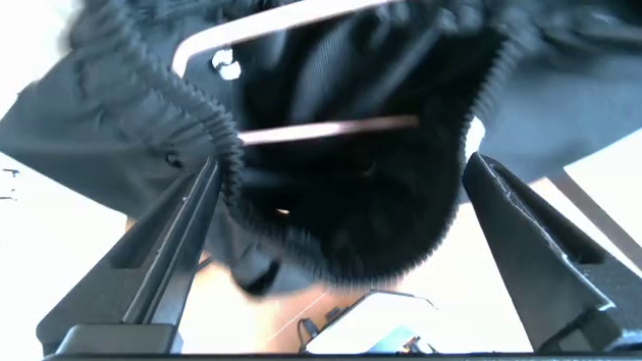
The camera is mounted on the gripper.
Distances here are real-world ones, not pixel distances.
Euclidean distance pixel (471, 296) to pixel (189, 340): 0.970 metres
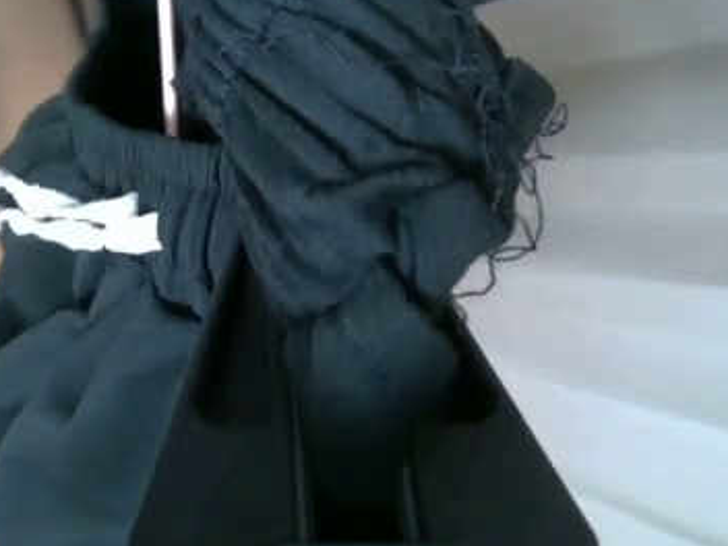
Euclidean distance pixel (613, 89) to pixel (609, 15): 0.093 metres
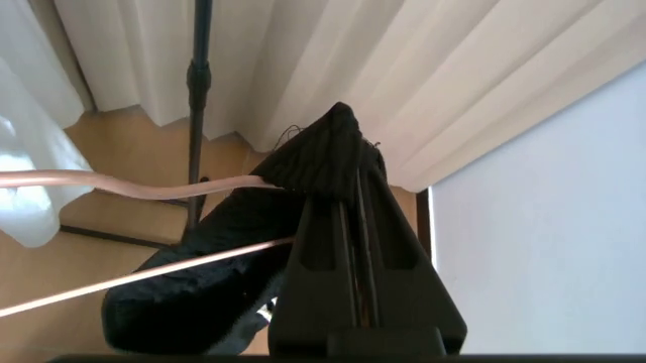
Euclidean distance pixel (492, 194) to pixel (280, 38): 0.870 metres
